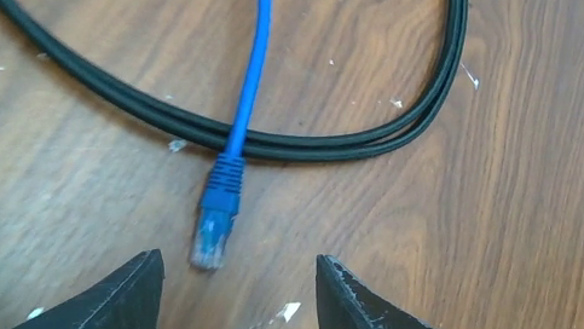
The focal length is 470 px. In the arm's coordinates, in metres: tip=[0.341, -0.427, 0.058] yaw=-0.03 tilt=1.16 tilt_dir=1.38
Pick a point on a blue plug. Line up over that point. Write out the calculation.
Blue plug: at (212, 231)
Going straight down, the gripper lands at: (203, 276)
Offset right in the image ≈ 0.001 m
Offset up in the image ≈ 0.016 m
Image right, in the arm's axes = (cos(yaw), sin(yaw)) = (cos(-0.03), sin(-0.03)) = (1.000, -0.030)
Image up, in the arm's axes = (-sin(yaw), cos(yaw)) = (0.030, 1.000)
Move = offset right · image right + offset up · image up = 0.001 · (1.000, -0.030) + 0.016 · (0.030, 1.000) = (0.001, 0.016) m
New position = tip + move = (0.341, -0.427) + (0.001, 0.016) = (0.342, -0.411) m
Distance to move = √(0.001² + 0.016²) = 0.016 m
Lined up before the move (within 0.02 m)? 0.016 < 0.02, so yes
